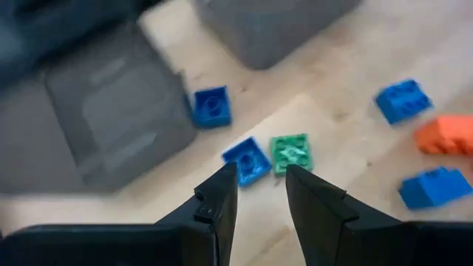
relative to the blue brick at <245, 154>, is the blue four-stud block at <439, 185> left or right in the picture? right
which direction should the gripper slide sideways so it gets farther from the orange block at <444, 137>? left
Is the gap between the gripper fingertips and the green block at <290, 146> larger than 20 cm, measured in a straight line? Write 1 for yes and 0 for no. 0
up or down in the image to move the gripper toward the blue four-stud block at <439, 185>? down
